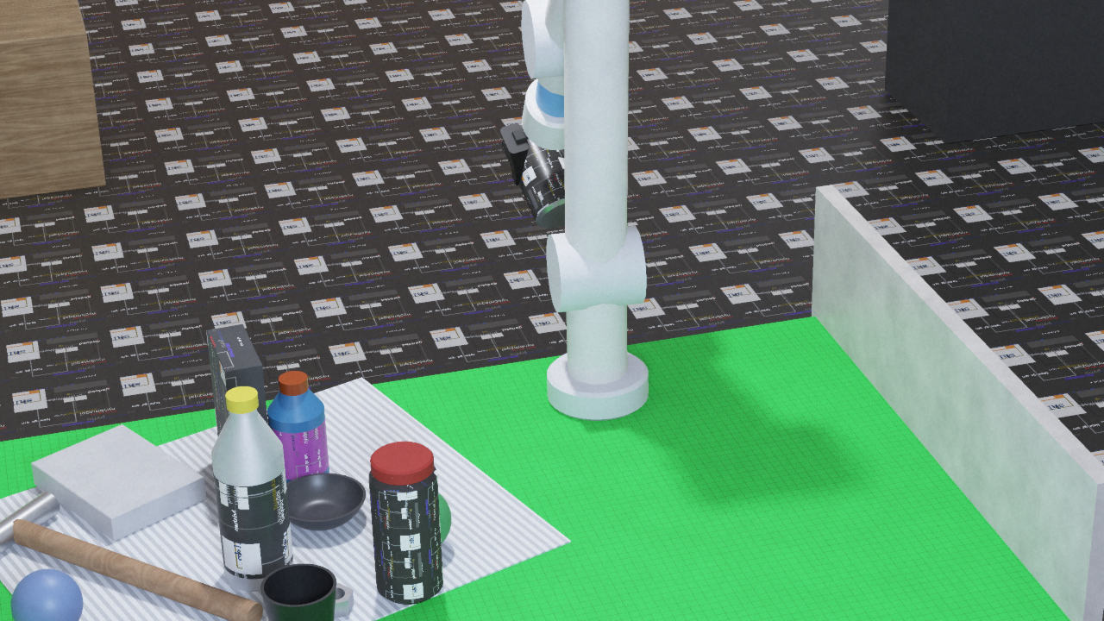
Point [265, 479] is how far from the camera (metres)? Round it. Digits only. 2.1
Let me know the depth of the bottle at [299, 426]. Measure in metres. Round it. Digits only. 2.3
Tell me the distance between the camera and the jar at [405, 523]. Measure in metres. Round it. Digits only. 2.1
Tell me if point [177, 351] is beyond 8 m from the camera. Reply YES or NO. NO
